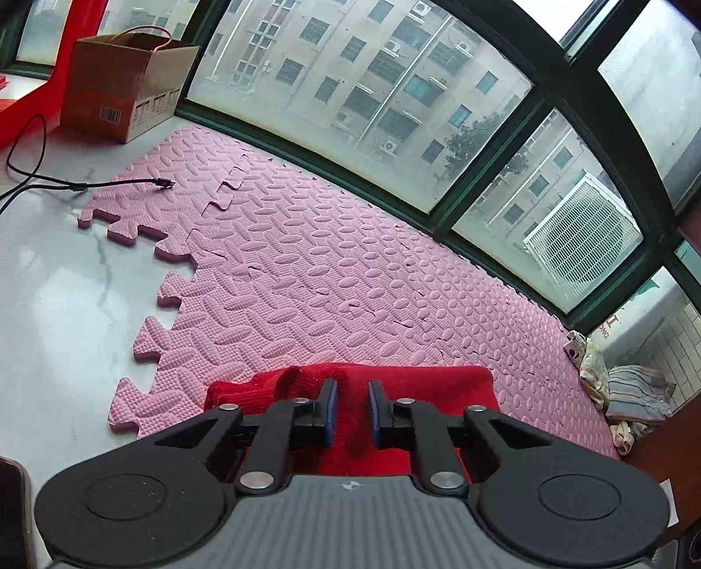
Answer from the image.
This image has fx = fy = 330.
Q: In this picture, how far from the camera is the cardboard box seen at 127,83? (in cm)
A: 27 cm
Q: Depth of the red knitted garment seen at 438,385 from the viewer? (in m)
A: 0.20 m
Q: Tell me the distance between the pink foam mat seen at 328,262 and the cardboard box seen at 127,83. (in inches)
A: 15 in
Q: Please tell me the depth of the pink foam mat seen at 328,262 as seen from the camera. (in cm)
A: 38 cm
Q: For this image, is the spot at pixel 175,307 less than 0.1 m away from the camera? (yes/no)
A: no
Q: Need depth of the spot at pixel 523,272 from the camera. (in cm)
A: 79 cm
